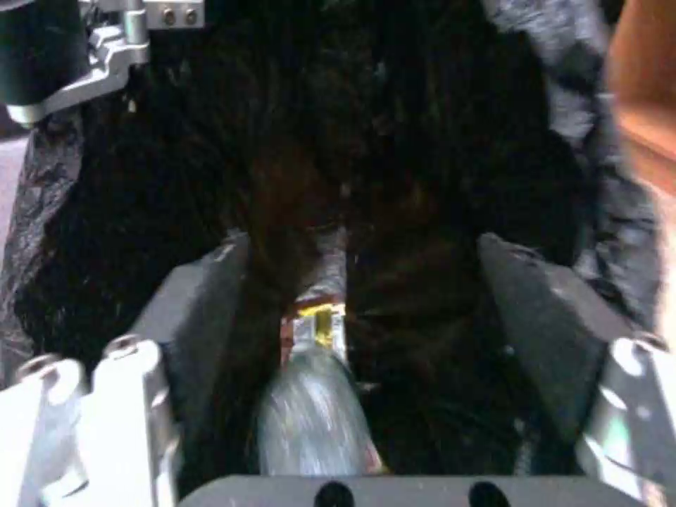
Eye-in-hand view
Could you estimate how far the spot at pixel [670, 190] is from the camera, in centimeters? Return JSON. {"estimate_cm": 75.3}
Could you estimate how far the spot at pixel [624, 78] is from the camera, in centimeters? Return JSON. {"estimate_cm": 84.4}
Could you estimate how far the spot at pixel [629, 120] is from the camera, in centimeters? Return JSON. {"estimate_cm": 83.0}
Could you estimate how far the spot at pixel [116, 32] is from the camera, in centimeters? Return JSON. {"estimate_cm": 14.4}
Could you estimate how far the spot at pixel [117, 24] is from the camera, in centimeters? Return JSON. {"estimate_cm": 14.7}
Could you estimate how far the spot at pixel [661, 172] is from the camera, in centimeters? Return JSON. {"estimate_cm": 76.5}
